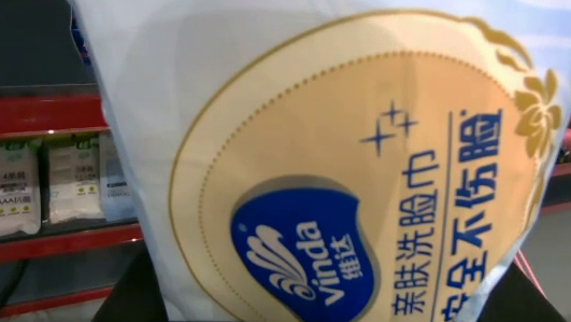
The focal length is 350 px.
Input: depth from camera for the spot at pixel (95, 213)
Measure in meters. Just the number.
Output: 0.664
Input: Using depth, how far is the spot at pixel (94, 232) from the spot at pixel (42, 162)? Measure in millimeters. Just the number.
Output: 182
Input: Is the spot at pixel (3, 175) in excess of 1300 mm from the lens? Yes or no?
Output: No.
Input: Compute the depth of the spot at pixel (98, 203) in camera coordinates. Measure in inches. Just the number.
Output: 26.4
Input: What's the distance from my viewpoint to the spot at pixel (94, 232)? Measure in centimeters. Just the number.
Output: 65.9
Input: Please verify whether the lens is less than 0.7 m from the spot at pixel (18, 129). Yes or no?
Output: Yes.
